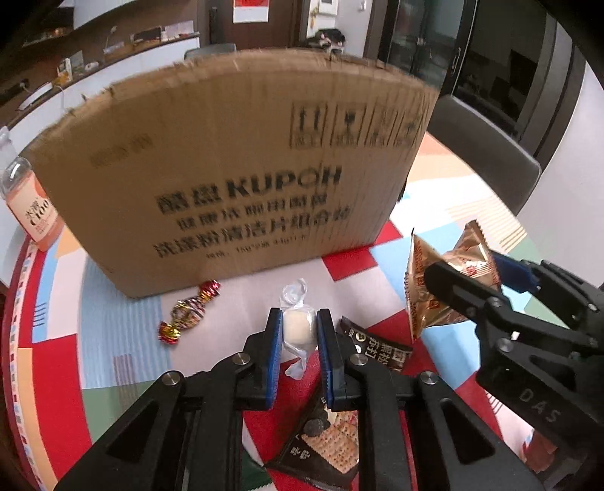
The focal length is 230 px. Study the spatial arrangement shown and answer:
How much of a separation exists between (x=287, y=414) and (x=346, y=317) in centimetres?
8.7

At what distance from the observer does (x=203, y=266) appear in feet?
0.512

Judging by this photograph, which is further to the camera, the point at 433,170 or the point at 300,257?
the point at 433,170

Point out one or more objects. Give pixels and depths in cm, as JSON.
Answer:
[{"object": "cardboard box", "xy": [242, 178], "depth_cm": 10.9}, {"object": "red-gold foil candy", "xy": [189, 312], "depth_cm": 15.0}, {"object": "dark cracker packet", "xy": [334, 423], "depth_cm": 11.6}, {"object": "desk", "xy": [121, 340], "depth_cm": 14.3}, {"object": "white wrapped candy", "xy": [298, 329], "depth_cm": 11.8}]

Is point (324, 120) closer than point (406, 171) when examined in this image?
Yes

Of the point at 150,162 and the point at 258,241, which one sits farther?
the point at 258,241

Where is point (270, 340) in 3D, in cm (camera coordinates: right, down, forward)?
(-1.2, 3.4, 8.9)

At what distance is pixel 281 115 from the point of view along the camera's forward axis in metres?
0.088

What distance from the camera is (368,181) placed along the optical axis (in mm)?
140

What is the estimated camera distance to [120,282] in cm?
13.6

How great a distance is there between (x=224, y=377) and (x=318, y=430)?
0.289 ft

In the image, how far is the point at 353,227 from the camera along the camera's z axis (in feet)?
0.585

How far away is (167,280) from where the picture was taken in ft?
0.507

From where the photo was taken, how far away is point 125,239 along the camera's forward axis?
0.359 ft

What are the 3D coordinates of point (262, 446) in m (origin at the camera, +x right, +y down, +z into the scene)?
(-0.025, 0.126, 0.115)

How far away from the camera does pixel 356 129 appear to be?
10.5cm

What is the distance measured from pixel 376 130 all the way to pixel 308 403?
17.0 cm
